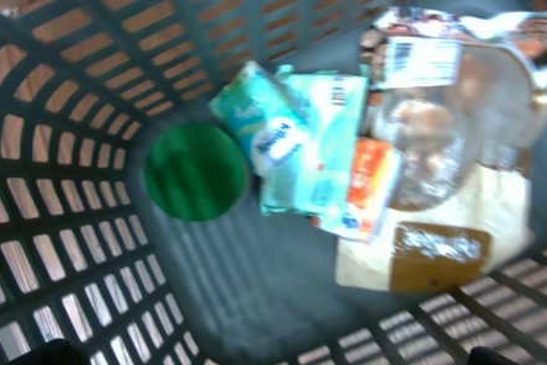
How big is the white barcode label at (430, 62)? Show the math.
Actual size ≈ 5.2 cm
Endpoints: (386, 62), (458, 62)
Apparent size = 458 - 386 = 72 px
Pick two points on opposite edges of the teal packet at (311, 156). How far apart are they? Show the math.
Actual size ≈ 10.9 cm
Endpoints: (304, 214), (322, 73)
Apparent size = sqrt((322 - 304)^2 + (214 - 73)^2) = 142 px
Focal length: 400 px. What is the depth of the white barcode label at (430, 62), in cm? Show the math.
Distance from the camera = focal length * actual size / apparent size = 400 * 5.2 / 72 = 28.9 cm
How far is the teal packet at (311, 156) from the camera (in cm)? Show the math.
Distance from the camera = focal length * actual size / apparent size = 400 * 10.9 / 142 = 30.7 cm
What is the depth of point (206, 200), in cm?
26.3
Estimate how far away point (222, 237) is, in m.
0.347
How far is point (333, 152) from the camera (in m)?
0.302
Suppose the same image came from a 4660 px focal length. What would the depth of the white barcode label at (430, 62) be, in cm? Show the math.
Distance from the camera = focal length * actual size / apparent size = 4660 * 5.2 / 72 = 336.6 cm
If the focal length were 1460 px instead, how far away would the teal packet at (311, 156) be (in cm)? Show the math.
Distance from the camera = focal length * actual size / apparent size = 1460 * 10.9 / 142 = 112.1 cm
